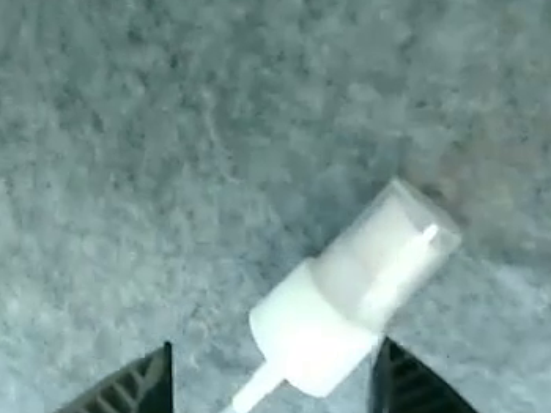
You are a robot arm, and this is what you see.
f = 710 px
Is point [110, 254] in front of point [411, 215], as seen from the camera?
no
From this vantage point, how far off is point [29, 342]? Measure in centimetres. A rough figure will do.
19 cm
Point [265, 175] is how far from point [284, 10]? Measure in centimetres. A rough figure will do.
4 cm
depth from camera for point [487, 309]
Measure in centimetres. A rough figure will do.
16 cm
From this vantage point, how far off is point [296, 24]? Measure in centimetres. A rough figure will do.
14 cm
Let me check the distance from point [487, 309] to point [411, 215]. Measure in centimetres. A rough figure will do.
4 cm
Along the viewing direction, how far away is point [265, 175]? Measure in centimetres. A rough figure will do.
16 cm
